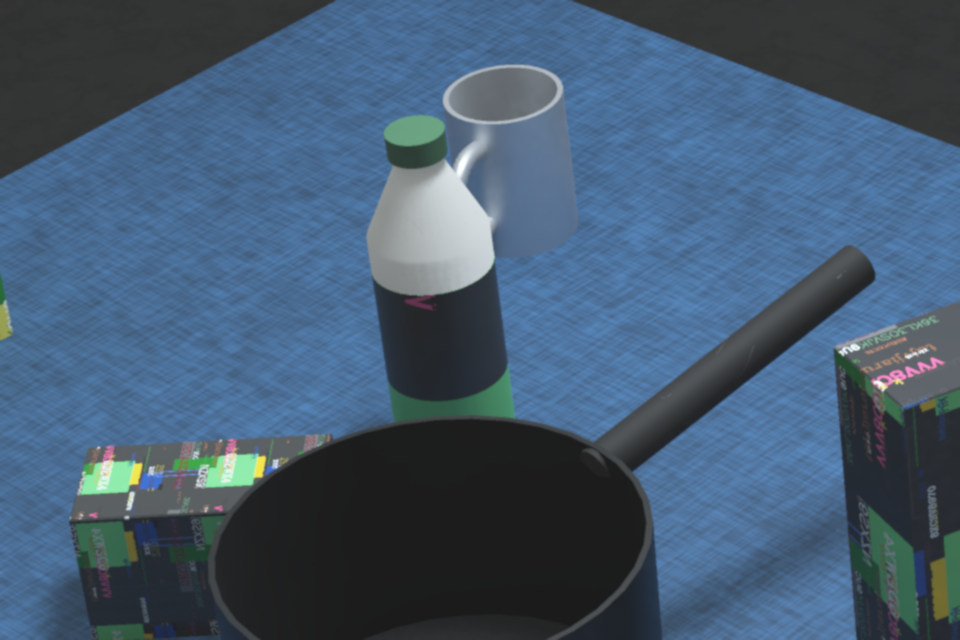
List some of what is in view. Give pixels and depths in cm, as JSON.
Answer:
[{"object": "bottle", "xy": [436, 284], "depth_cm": 198.9}]

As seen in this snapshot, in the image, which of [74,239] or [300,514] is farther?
[74,239]

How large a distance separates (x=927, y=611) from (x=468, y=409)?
1.020ft

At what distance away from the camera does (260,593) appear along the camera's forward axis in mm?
1877

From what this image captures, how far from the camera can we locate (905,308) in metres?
2.142

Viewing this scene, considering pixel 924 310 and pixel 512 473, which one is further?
pixel 924 310

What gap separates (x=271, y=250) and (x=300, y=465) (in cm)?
40.4

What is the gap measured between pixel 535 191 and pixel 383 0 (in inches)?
13.24

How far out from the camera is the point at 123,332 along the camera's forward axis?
2210 mm

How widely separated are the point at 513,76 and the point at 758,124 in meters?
0.166

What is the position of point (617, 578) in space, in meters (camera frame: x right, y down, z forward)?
(0.064, 0.120, 1.884)

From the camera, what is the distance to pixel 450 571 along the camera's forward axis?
76.14 inches

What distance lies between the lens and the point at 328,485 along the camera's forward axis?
1.892m

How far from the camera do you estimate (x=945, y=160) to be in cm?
226.7

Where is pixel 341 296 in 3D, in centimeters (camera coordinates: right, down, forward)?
(-7.6, -1.3, 221.7)

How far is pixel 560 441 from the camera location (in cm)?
187.3

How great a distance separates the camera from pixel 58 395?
85.17 inches

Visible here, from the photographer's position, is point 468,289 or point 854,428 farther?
point 468,289
